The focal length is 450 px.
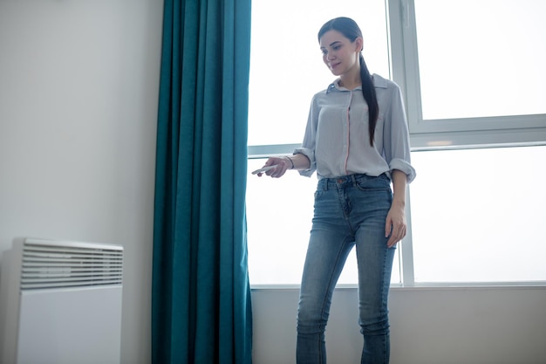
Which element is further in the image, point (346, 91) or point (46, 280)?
point (346, 91)

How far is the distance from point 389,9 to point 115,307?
5.70ft

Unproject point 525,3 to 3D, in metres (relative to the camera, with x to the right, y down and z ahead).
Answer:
(1.17, -0.83, 2.06)

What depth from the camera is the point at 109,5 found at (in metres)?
1.76

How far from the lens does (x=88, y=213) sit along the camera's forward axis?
1555 mm

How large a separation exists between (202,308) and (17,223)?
797 millimetres

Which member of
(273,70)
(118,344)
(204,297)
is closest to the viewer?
(118,344)

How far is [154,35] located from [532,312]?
2.01 meters

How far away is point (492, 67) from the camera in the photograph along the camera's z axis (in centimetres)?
203

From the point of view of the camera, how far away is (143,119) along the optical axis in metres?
1.97

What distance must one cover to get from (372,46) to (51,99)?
1.41 m

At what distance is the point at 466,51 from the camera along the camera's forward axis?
206cm

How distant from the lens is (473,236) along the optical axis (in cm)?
193

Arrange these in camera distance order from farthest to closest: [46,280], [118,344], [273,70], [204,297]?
[273,70] > [204,297] > [118,344] > [46,280]

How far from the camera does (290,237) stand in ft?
6.68

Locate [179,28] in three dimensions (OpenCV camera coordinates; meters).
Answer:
(-0.44, -0.71, 2.07)

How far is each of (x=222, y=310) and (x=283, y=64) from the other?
3.85 feet

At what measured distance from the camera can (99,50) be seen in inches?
65.5

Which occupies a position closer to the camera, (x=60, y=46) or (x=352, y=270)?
(x=60, y=46)

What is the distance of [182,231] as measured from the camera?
184 centimetres

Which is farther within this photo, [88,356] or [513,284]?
[513,284]

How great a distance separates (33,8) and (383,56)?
57.2 inches

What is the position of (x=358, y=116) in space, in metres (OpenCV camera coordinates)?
(0.29, -0.22, 1.52)
